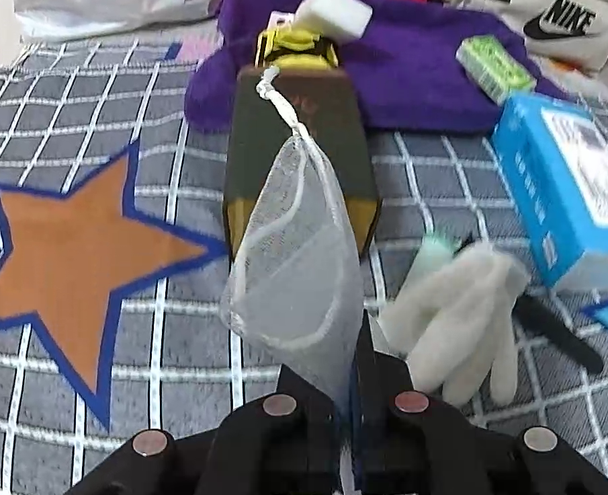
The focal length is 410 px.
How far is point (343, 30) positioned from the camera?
0.315 meters

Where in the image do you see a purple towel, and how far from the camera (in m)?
[414,66], 0.385 m

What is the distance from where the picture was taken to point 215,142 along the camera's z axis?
0.976 feet

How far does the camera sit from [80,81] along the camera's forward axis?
1.070 ft

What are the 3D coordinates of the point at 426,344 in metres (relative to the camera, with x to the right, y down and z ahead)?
(0.055, 0.045, 0.179)

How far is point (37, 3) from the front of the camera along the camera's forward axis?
12.56 inches

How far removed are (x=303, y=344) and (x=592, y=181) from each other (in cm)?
25.5

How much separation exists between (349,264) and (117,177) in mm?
224

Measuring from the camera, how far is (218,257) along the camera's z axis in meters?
0.242

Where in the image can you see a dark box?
[265, 159]

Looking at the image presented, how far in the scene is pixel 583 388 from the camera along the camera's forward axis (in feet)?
0.692

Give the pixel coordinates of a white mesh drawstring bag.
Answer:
(299,261)

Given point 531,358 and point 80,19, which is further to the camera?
point 80,19

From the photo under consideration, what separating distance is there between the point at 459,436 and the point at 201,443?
5.1cm

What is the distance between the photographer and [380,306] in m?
0.236

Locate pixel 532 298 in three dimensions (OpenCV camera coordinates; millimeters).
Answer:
(149, 36, 242)

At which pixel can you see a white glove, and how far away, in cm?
(461,319), 17.4 cm

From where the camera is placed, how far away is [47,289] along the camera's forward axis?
8.54 inches

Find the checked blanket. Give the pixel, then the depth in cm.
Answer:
(31, 423), 17.2 cm

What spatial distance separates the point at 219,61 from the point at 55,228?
0.567ft

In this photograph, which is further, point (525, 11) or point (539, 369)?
point (525, 11)

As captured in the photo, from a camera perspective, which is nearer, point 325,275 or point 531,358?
point 325,275
